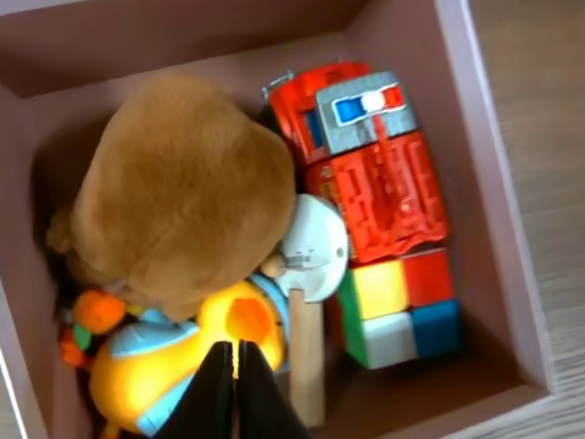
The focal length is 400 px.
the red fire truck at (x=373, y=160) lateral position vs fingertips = Right: 0.057 m
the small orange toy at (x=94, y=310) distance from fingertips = 0.102 m
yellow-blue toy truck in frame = False
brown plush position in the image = (x=184, y=196)
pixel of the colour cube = (x=397, y=310)
